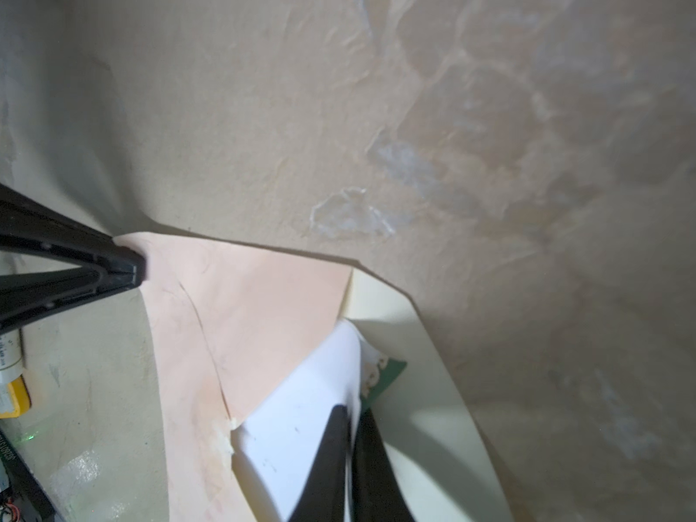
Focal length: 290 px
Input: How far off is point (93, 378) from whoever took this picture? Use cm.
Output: 19.4 centimetres
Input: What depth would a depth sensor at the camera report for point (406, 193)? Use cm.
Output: 7.8 centimetres
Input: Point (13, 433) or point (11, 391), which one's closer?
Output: point (11, 391)
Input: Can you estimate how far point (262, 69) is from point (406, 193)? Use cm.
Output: 5.8 centimetres
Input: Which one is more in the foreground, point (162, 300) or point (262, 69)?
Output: point (262, 69)
